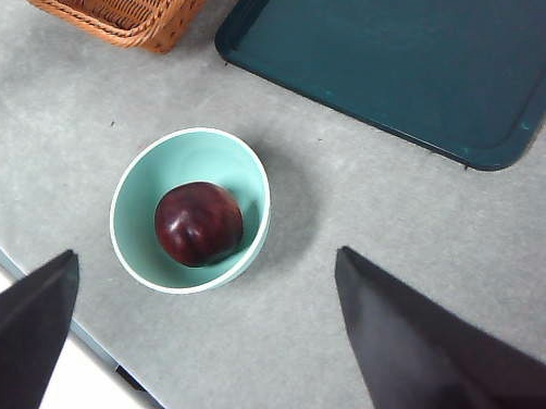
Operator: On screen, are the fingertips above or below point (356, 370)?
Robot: In the frame, the fingertips are above point (356, 370).
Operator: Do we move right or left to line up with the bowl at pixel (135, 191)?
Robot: From what I can see, left.
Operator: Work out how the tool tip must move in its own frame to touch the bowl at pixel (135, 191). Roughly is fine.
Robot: Measured from the fingertips in gripper coordinates, the bowl at pixel (135, 191) lies 6 centimeters left, 10 centimeters down and 24 centimeters forward.
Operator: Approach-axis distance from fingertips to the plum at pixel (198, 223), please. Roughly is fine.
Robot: Roughly 19 centimeters ahead of the tips.
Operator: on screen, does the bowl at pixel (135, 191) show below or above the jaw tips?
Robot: The bowl at pixel (135, 191) appears above the jaw tips in the picture.
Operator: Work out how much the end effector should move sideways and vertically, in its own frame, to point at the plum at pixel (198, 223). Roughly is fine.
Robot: Shift 1 centimeter to the left and 10 centimeters down.
